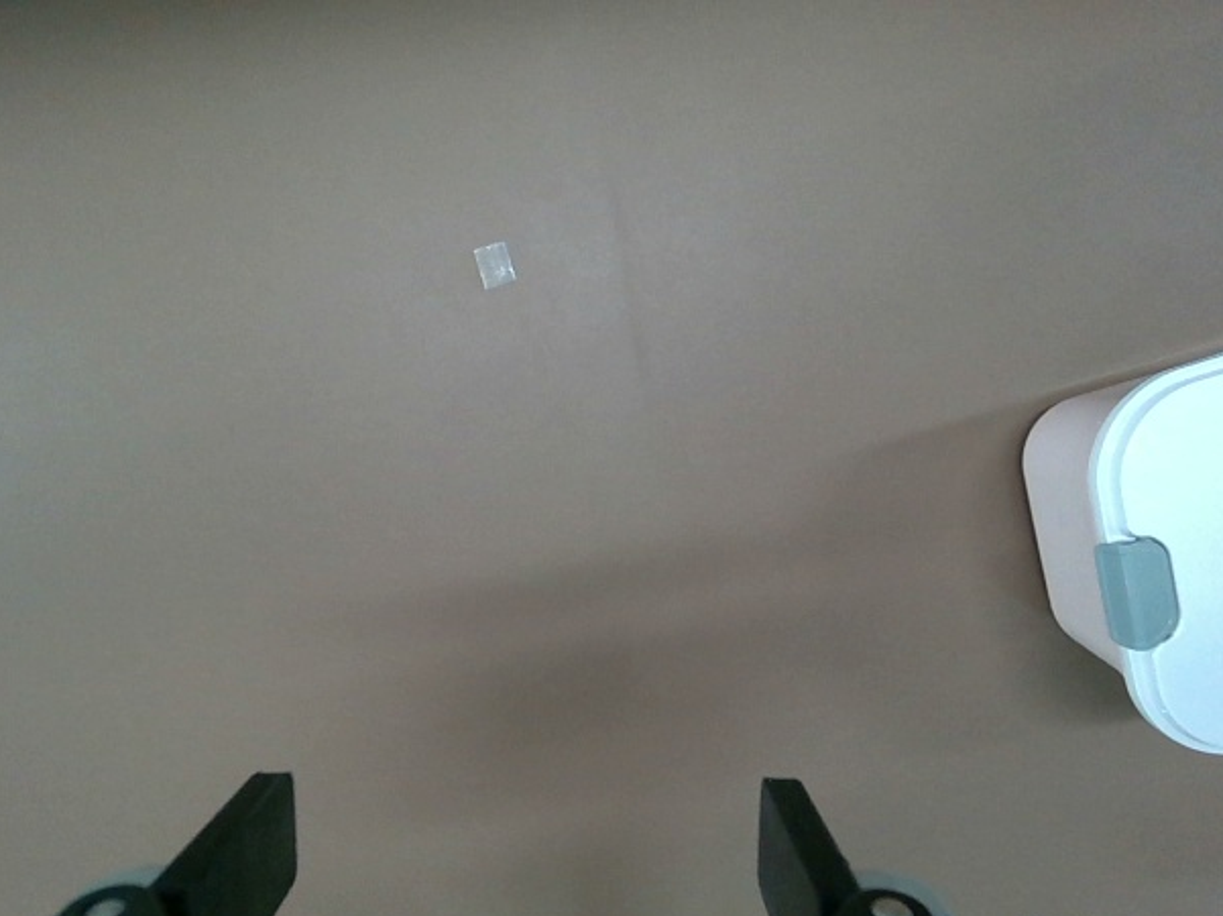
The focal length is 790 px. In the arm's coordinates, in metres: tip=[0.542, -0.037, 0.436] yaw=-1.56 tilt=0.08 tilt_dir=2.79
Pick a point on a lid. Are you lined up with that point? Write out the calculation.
Lid: pixel (1158, 456)
Where the gripper would land: (583, 487)
Gap right in the image ~ 0.328 m
Gap up in the image ~ 0.033 m
Image right, in the arm's axes = (cos(yaw), sin(yaw)) = (cos(-1.56), sin(-1.56)) = (0.011, -1.000)
Image up, in the arm's axes = (-sin(yaw), cos(yaw)) = (1.000, 0.011)
Move = gap right * image right + gap up * image up = 0.328 * (0.011, -1.000) + 0.033 * (1.000, 0.011) = (0.037, -0.328) m
Target = tip + move = (0.542, -0.037) + (0.037, -0.328) = (0.579, -0.365) m
Distance to move = sqrt(0.037**2 + (-0.328)**2) = 0.330 m
Lined up (within 0.02 m)? 0.330 >= 0.02, so no
